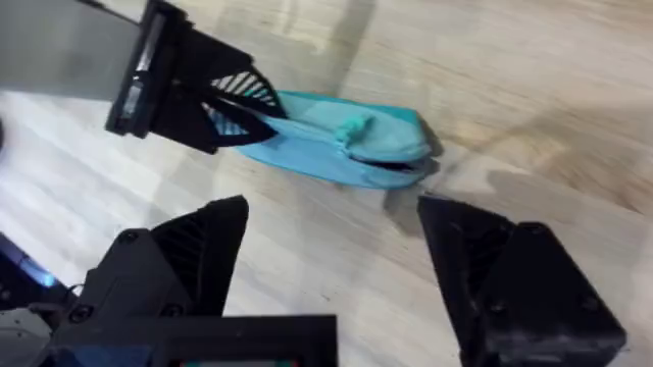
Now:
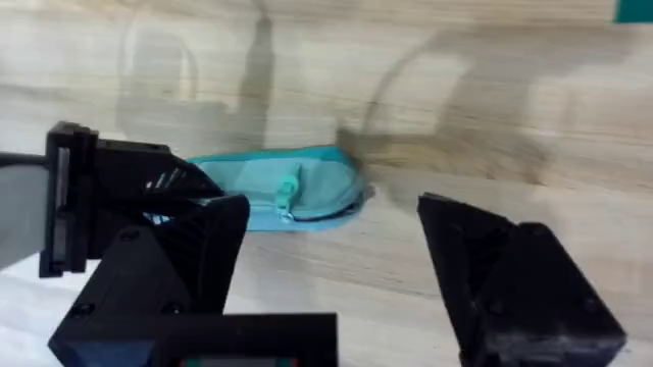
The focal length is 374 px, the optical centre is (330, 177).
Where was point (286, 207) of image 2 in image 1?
[343, 141]
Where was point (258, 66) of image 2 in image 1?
[357, 14]
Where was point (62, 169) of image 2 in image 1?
[153, 34]
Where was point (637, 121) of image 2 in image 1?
out of view
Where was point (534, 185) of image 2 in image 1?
[625, 208]
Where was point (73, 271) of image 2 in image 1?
[134, 135]
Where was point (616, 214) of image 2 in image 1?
out of view
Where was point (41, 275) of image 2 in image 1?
[106, 128]
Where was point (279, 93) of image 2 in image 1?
[370, 45]
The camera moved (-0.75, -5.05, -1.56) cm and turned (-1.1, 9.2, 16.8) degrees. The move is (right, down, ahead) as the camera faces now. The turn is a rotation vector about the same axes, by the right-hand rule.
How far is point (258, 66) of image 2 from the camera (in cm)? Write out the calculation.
In image 1: (357, 14)
Lens distortion: small
Without the rotation = (357, 14) rotated by (1.1, -9.2, -16.8) degrees = (247, 12)
Parallax in y = 12 - 66 = -54 px
Pixels from centre = 12 - 177 = -165 px
Depth = (focal length * move down - pixels from centre * move ahead) / parallax = (374 * (-5.05) - (-165) * (-1.56)) / (-54) = (-1888.7 - 257.4) / (-54) = -2146.1 / (-54) = 39.7 cm
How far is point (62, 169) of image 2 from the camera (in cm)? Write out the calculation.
In image 1: (153, 34)
Lens distortion: small
Without the rotation = (153, 34) rotated by (1.1, -9.2, -16.8) degrees = (31, 83)
Parallax in y = 83 - 169 = -86 px
Pixels from centre = 83 - 177 = -94 px
Depth = (focal length * move down - pixels from centre * move ahead) / parallax = (374 * (-5.05) - (-94) * (-1.56)) / (-86) = (-1888.7 - 146.64) / (-86) = -2035.34 / (-86) = 23.7 cm
